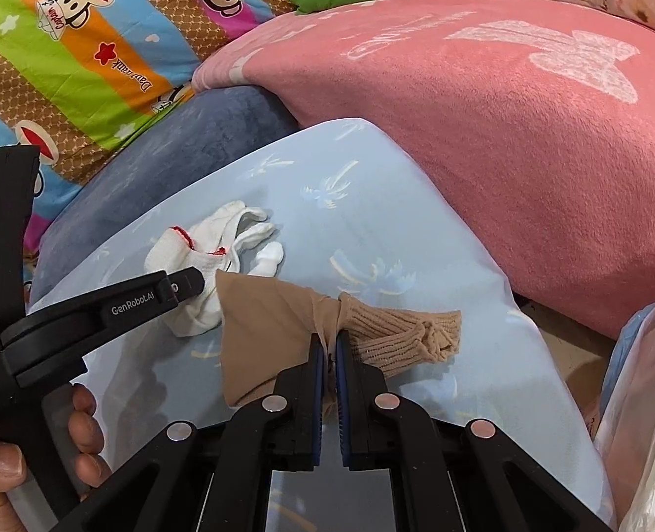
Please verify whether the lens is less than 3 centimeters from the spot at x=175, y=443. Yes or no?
no
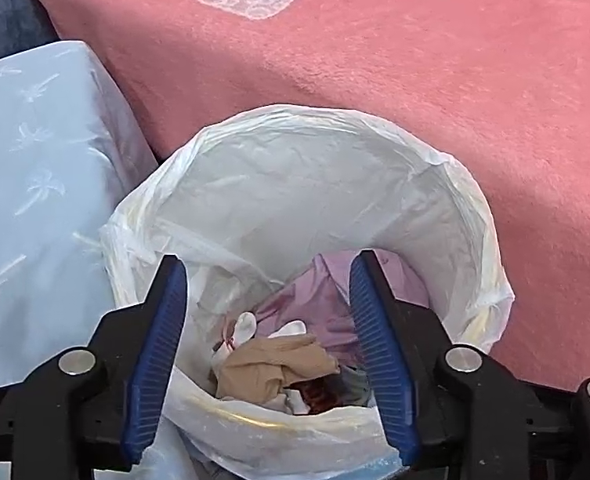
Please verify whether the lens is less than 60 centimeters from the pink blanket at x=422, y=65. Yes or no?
yes
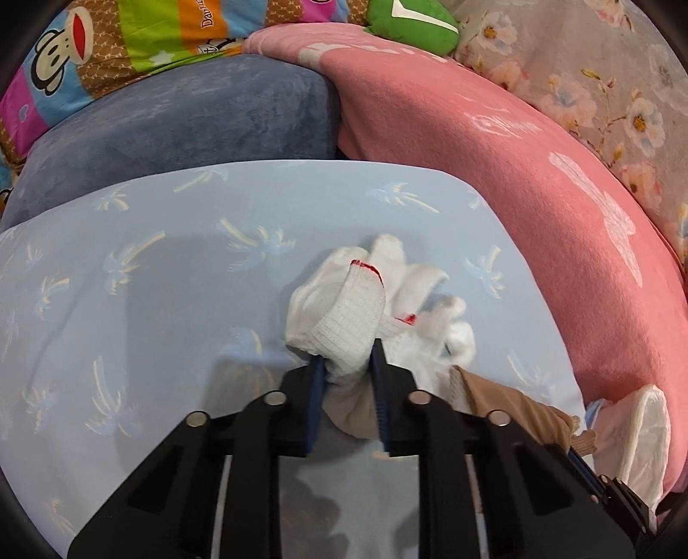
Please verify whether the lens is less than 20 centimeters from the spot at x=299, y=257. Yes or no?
yes
